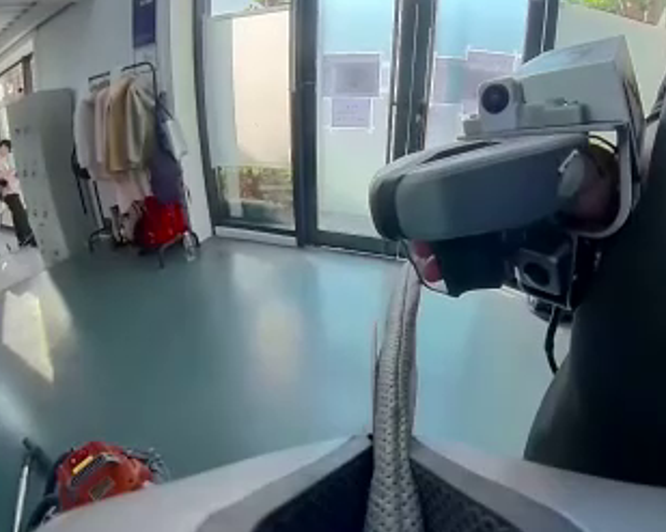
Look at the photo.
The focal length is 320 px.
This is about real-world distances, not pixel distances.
What distance is there between the point at (201, 246) and the point at (289, 117)?
Answer:
~4.3 feet
How far does the point at (151, 102) lie from the point of view of this shot?
Answer:
~7.0 feet
Guess how far the point at (175, 444) is from the lens.
Answer:
~3.8 feet
How far is it from the point at (214, 46) over to the point at (216, 242)?
Answer:
~5.3 feet
Measure the point at (151, 102) to the point at (175, 444), straight line.
Answer:
~7.3 feet
The point at (143, 160) nearer to the lens than the point at (201, 246)? Answer yes or no.
Answer:
yes
Looking at this photo, what's the depth of the point at (216, 242)?
Answer:
~9.3 feet
